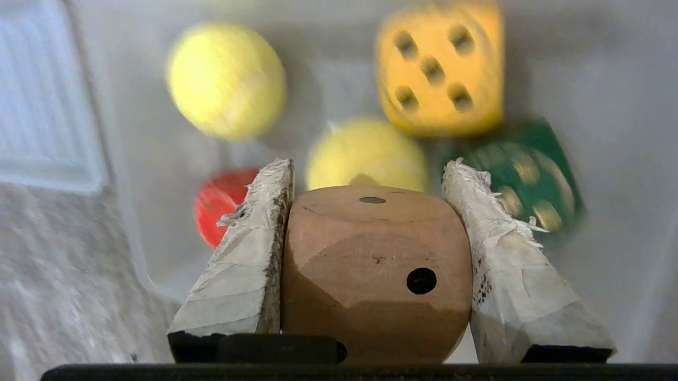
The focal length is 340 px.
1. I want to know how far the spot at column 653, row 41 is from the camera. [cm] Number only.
15.8
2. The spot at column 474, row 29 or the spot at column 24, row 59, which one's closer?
spot at column 474, row 29
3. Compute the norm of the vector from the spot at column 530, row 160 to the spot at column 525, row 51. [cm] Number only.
6.4
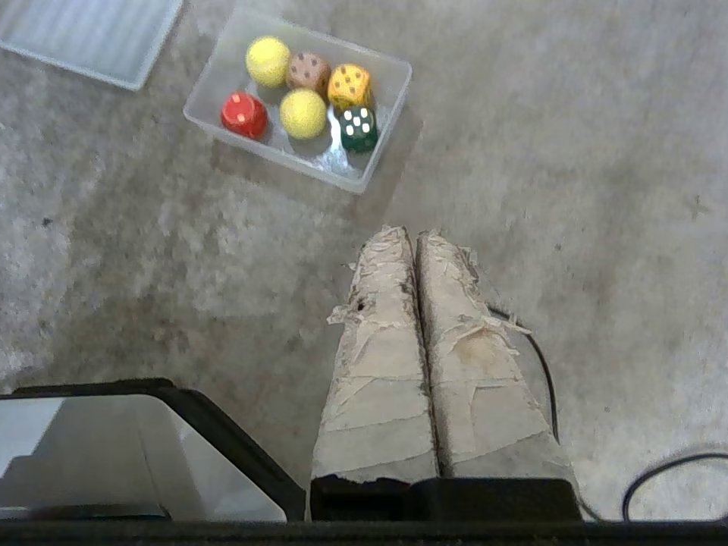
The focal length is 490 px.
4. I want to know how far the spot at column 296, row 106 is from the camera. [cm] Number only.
65.8
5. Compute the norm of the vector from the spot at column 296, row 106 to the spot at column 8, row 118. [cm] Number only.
47.9
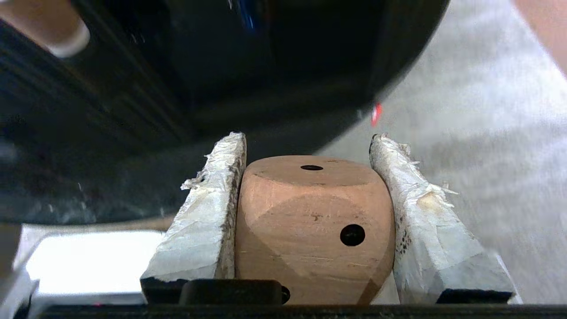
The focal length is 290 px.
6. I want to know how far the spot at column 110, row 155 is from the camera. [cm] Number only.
32.3
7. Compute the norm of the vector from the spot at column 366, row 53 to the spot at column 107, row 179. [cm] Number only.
32.9
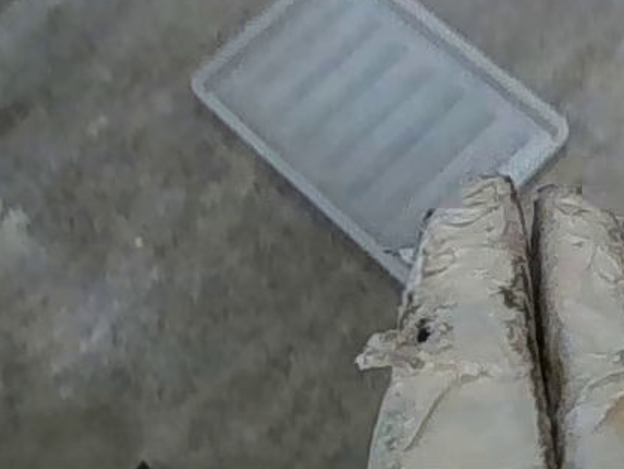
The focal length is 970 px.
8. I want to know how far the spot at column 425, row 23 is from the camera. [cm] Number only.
81.0
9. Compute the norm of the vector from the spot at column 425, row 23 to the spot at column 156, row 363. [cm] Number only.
35.4
